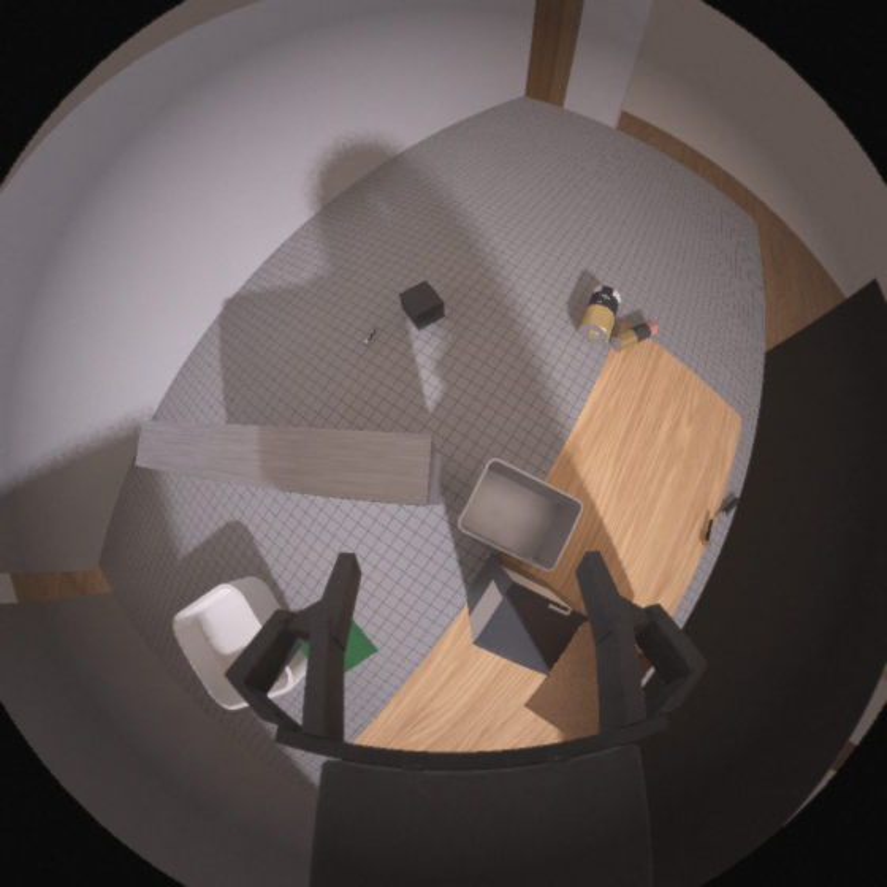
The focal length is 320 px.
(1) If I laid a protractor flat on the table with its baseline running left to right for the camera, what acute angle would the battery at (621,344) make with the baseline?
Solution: 27°.
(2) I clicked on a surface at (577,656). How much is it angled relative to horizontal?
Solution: 38°.
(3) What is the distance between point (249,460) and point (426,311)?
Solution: 21.3 cm.
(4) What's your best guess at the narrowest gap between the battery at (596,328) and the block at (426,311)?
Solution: 14.0 cm.
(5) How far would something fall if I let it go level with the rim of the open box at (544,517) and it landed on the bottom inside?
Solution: 5.6 cm.
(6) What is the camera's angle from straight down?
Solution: 11°.
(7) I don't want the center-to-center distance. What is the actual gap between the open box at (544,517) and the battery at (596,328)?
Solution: 16.8 cm.
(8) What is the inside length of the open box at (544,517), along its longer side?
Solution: 7.7 cm.
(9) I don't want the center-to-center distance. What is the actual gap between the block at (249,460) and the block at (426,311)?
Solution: 13.9 cm.
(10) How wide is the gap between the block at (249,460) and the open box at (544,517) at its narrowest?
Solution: 1.9 cm.
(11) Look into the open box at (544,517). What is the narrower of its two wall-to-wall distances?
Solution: 5.4 cm.
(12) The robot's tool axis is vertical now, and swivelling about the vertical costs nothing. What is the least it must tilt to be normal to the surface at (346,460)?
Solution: 0°.
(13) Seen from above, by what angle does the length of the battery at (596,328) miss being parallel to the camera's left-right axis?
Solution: 62°.
